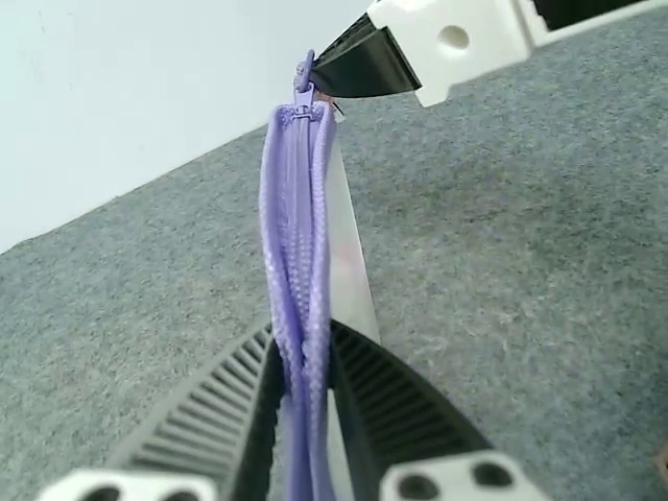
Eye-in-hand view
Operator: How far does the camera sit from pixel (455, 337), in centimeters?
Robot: Looks like 31.1cm.
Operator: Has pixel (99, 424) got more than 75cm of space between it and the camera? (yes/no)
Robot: no
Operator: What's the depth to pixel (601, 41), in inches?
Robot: Roughly 20.2in from the viewpoint.
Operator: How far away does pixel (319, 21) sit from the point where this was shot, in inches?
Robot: It's roughly 21.4in from the lens.
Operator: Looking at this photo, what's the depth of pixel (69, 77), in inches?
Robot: It's about 17.4in away.
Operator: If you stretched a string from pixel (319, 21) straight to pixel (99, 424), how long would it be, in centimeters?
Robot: Roughly 46.0cm.
